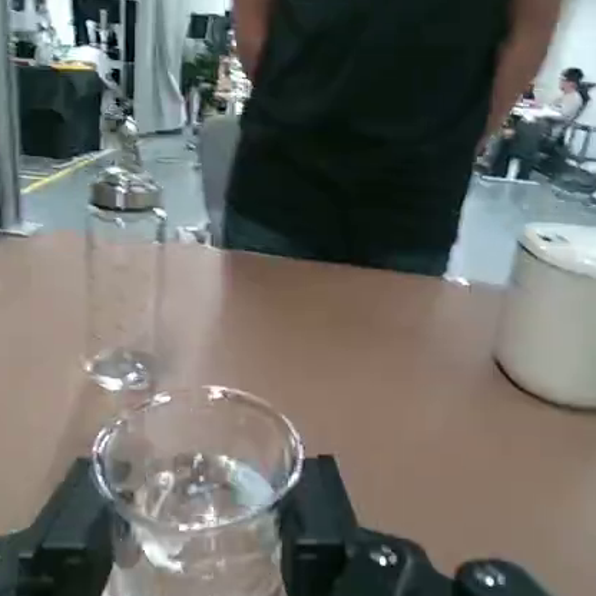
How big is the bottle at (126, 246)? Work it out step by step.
Physical size: about 17.6 cm
Edge pixels: (126, 169), (126, 390)
Size in pixels = 390 - 169 = 221 px
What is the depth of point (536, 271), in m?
0.478
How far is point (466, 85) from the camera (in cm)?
71.7
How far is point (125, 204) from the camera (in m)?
0.401
